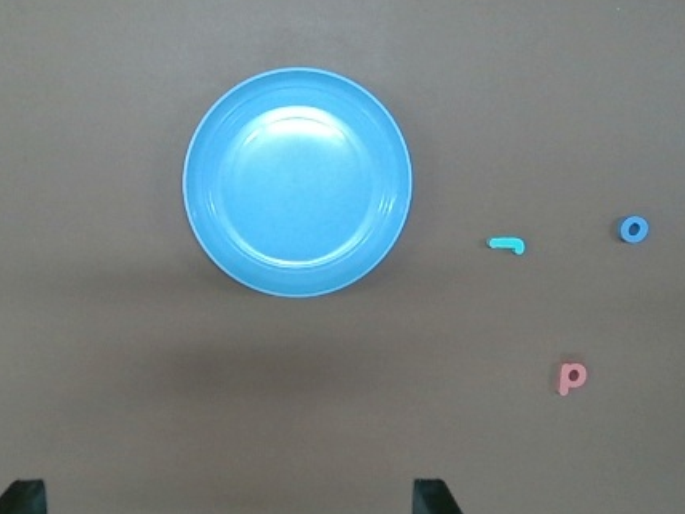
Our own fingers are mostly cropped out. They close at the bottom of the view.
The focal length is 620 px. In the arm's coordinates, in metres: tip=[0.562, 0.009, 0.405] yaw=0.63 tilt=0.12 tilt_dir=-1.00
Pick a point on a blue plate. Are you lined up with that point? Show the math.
Blue plate: at (300, 164)
Going straight down, the gripper lands at: (261, 234)
Gap right in the image ≈ 0.035 m
Gap up in the image ≈ 0.061 m
Image right, in the arm's axes = (cos(yaw), sin(yaw)) = (cos(0.63), sin(0.63)) = (0.808, 0.589)
Image up, in the arm's axes = (-sin(yaw), cos(yaw)) = (-0.589, 0.808)
Move = gap right × image right + gap up × image up = 0.035 × (0.808, 0.589) + 0.061 × (-0.589, 0.808) = (-0.008, 0.070) m
New position = tip + move = (0.562, 0.009) + (-0.008, 0.070) = (0.554, 0.079) m
Length of the move = √((-0.008)² + 0.070²) = 0.070 m
Lined up (within 0.02 m)? 0.070 ≥ 0.02, so no
